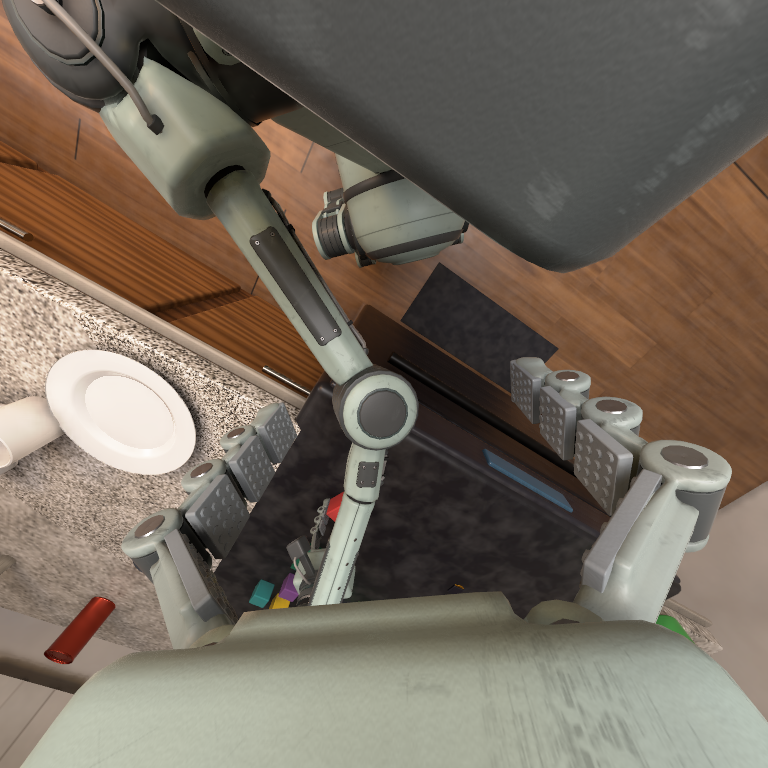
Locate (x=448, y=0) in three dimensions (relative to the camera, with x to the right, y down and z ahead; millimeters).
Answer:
(5, -30, 22)

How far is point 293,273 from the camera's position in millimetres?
257

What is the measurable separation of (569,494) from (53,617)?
1.533m

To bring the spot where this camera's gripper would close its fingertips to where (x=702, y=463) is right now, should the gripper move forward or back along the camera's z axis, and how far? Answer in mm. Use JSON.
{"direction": "back", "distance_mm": 86}

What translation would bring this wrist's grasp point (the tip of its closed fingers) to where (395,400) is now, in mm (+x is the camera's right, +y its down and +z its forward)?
(6, 8, 135)

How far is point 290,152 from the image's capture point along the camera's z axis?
104.4cm

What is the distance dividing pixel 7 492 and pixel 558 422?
1.077 m

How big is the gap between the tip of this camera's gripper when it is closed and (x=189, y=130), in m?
0.241

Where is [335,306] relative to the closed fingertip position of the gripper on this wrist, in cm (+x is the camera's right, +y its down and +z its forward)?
(-5.5, -8.7, 13.8)

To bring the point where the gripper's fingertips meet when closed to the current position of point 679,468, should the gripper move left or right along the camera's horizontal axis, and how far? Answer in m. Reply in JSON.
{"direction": "right", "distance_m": 0.061}

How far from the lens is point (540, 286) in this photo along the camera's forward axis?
119.8cm

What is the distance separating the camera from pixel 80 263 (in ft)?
2.330

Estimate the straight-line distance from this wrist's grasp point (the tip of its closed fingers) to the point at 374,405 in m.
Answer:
0.131

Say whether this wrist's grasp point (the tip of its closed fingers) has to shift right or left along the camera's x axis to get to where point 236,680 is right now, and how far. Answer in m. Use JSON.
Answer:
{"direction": "left", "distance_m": 0.024}

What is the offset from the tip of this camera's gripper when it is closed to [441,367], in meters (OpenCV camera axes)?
(0.210, -0.071, 0.918)

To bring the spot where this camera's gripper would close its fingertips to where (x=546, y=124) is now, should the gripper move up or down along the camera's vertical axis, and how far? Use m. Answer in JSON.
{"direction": "up", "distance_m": 0.032}

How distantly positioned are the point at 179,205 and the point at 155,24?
10.0 centimetres

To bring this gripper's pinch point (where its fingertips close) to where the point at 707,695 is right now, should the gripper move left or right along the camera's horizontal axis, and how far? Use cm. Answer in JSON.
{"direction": "right", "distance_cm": 2.4}

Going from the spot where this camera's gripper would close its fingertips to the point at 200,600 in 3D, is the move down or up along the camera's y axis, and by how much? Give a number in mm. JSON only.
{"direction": "down", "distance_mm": 38}

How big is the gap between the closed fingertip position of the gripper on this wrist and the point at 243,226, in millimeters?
212
